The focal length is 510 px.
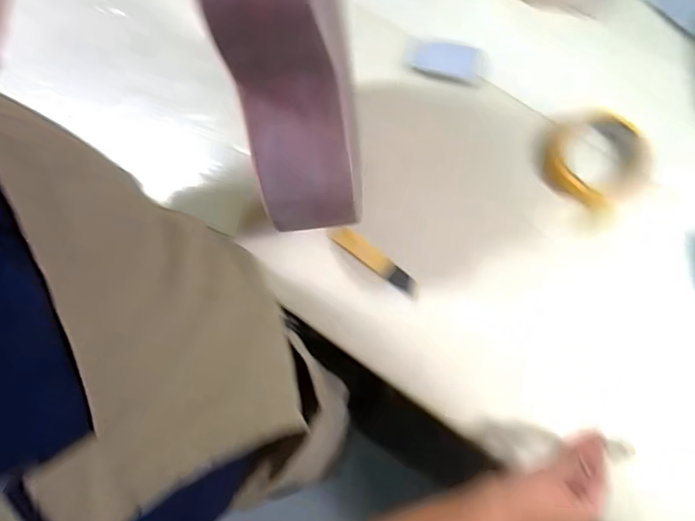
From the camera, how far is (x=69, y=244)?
0.668ft

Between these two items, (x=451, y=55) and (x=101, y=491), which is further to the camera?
(x=451, y=55)

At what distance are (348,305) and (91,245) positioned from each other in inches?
13.38

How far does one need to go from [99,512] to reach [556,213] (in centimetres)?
47.1

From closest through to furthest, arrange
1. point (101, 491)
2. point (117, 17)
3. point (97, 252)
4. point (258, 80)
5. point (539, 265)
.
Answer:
point (101, 491) → point (97, 252) → point (258, 80) → point (539, 265) → point (117, 17)

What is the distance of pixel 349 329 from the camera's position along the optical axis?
0.526 metres

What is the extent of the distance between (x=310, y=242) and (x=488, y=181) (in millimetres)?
199

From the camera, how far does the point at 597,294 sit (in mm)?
511

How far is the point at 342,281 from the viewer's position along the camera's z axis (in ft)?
1.743

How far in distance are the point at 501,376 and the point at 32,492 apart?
425 mm

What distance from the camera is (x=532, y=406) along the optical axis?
0.495 metres

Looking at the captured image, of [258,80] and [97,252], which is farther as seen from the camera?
[258,80]

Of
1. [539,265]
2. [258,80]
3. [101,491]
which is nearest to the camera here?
[101,491]

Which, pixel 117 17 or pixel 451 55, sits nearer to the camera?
pixel 451 55

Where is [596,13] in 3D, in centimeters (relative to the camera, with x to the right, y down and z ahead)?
(28.1, -27.8, 55.3)

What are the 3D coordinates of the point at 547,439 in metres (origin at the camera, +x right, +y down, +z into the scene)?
(0.195, 0.174, 0.481)

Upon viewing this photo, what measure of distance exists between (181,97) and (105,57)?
12.1cm

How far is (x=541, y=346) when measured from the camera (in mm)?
506

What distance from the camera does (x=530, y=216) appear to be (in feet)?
1.700

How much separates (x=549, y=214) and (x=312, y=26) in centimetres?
33.2

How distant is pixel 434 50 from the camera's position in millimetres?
551

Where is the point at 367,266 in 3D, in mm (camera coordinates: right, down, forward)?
(21, 6, 530)

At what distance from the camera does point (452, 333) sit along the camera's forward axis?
51.5 cm
